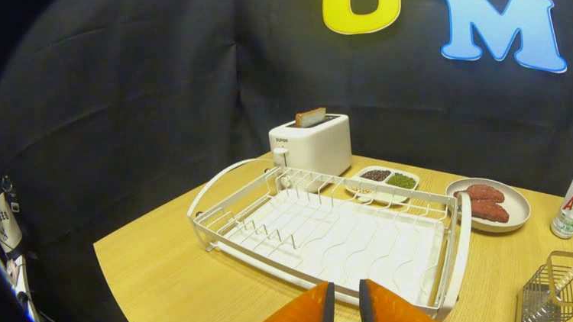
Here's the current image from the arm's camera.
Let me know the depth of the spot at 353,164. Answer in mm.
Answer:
726
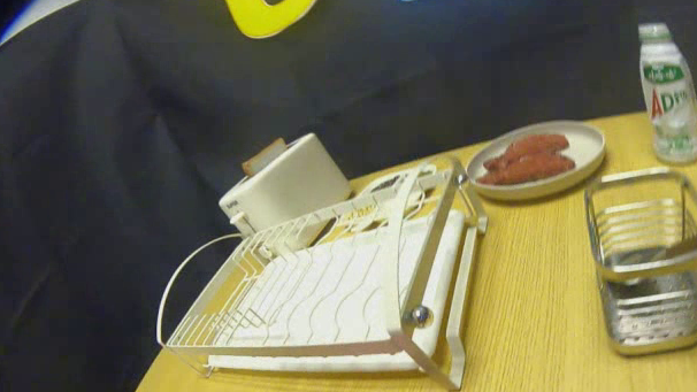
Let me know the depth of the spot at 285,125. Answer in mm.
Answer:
906
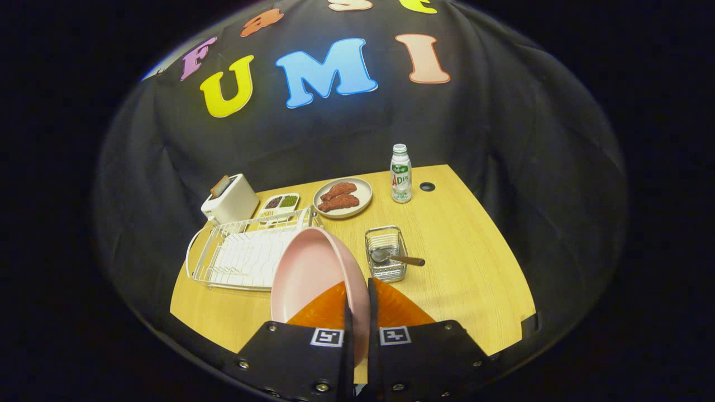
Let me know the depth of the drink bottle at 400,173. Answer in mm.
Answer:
487
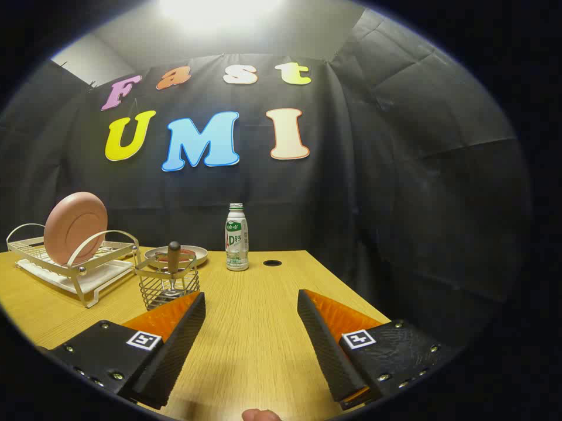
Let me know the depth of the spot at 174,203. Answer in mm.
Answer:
693
